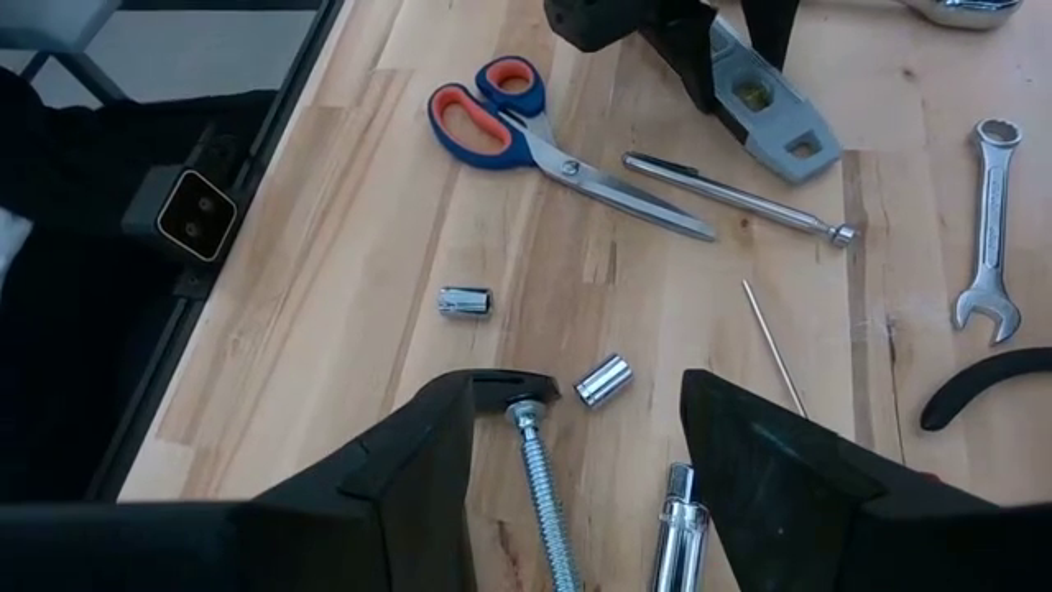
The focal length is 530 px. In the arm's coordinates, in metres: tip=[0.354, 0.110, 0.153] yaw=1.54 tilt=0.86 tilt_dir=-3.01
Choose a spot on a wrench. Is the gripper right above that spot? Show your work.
Wrench: pixel (990, 222)
Going straight down, the gripper lands at: (613, 494)
Error right in the picture ≈ 0.197 m
Error up in the picture ≈ 0.124 m
Picture right, in the arm's axes = (cos(yaw), sin(yaw)) = (cos(1.54), sin(1.54)) = (0.031, 1.000)
Picture up, in the arm's axes = (-sin(yaw), cos(yaw)) = (-1.000, 0.031)
Move = error right × picture right + error up × picture up = 0.197 × (0.031, 1.000) + 0.124 × (-1.000, 0.031) = (-0.118, 0.201) m
New position = tip + move = (0.354, 0.110) + (-0.118, 0.201) = (0.236, 0.311) m
Length of the move = √((-0.118)² + 0.201²) = 0.233 m
Lined up (within 0.02 m)? 0.233 ≥ 0.02, so no
